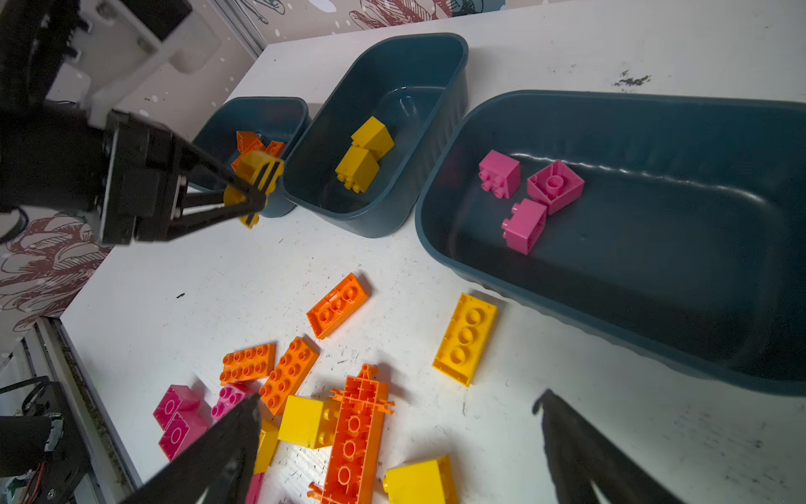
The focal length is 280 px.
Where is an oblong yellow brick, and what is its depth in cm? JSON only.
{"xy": [464, 338], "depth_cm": 23.3}
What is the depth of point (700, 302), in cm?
19.2
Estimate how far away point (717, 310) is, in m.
0.187
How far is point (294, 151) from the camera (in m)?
0.343
